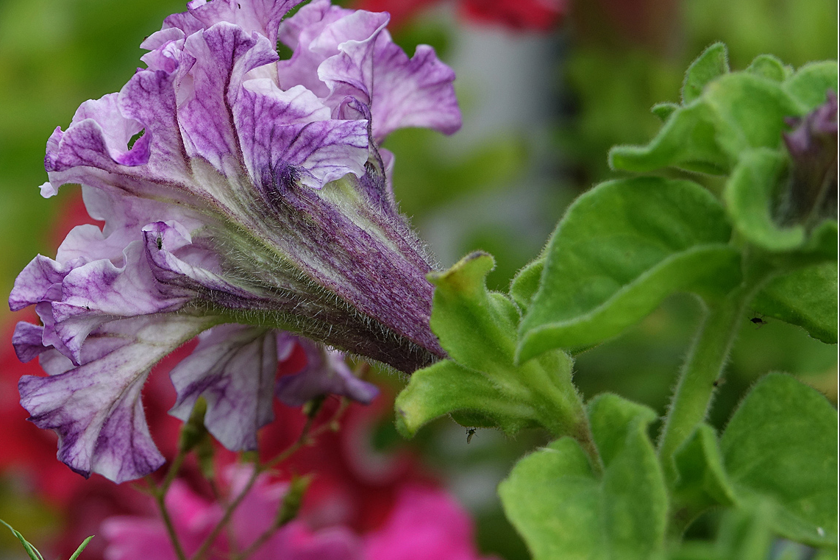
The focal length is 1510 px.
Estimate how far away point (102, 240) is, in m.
0.215
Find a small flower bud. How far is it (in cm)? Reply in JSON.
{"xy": [193, 428], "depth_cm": 24.4}
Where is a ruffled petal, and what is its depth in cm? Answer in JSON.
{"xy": [108, 397], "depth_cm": 21.6}
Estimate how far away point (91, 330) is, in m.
0.211
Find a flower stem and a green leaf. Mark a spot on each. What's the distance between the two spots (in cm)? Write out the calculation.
Flower stem: pixel (707, 366), depth ≈ 20.4 cm
Green leaf: pixel (627, 261), depth ≈ 19.4 cm
Gap in the image plane ≈ 1.9 cm
Depth gap = 20.4 - 19.4 = 1.0 cm
Straight-line distance = sqrt(gap in the image plane^2 + depth gap^2) = sqrt(1.9^2 + 1.0^2) = 2.1 cm
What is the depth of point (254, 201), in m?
0.216
